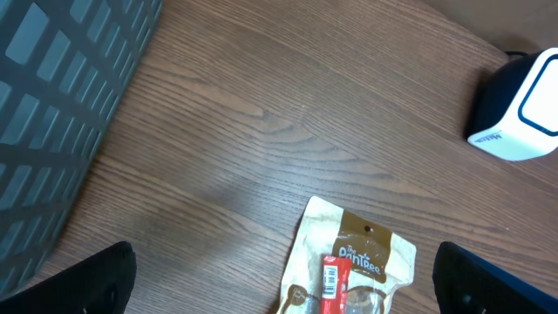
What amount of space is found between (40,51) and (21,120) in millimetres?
40

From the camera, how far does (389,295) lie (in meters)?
0.33

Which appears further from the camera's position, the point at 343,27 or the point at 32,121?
the point at 343,27

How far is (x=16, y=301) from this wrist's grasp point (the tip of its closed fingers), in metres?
0.07

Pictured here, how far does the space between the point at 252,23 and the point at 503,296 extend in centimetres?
35.2

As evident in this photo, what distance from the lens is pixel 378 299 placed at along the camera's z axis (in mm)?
317

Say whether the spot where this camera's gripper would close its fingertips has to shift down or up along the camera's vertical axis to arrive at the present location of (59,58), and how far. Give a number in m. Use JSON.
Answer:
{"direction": "up", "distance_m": 0.093}

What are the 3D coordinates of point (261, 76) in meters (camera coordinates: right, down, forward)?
(-0.022, -0.098, 0.341)

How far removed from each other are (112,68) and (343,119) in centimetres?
25.5

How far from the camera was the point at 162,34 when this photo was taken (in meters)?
0.32

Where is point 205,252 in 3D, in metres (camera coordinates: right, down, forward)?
(-0.081, 0.103, 0.308)

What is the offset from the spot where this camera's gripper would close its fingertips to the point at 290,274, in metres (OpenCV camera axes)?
(0.013, 0.097, 0.223)

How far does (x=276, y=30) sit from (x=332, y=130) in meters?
0.14

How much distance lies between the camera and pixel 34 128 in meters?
0.17

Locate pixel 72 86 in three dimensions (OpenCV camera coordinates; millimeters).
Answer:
(-143, -49, 193)

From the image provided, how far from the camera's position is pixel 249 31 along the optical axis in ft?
1.13

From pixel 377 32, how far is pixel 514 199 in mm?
311

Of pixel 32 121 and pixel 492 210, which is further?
pixel 492 210

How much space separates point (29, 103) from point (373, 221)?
0.34m

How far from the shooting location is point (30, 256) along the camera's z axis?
0.759 ft

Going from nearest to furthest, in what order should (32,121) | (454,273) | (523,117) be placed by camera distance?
1. (454,273)
2. (32,121)
3. (523,117)

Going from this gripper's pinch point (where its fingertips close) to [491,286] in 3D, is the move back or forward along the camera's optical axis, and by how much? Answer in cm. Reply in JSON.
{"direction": "back", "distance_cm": 3.0}

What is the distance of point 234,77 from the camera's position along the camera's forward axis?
334 millimetres

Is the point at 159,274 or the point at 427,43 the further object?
the point at 427,43

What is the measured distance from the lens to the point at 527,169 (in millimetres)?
416

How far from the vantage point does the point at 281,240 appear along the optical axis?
0.33 meters

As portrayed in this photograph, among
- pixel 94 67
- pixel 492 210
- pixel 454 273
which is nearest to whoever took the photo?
pixel 454 273
